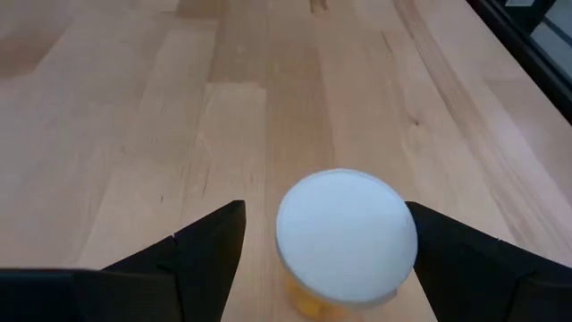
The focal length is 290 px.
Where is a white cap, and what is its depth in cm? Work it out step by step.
Pixel: (346, 233)
Endpoints: (277, 221), (416, 251)
Span in the image = sqrt((416 - 277)^2 + (251 - 221)^2) = 142 px
True span ≈ 4.4 cm
Distance from the camera = focal length * true span / span in the image = 290 * 4.4 / 142 = 9.0 cm
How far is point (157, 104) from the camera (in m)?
0.21
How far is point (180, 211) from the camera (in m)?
0.17
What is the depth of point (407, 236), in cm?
9.1
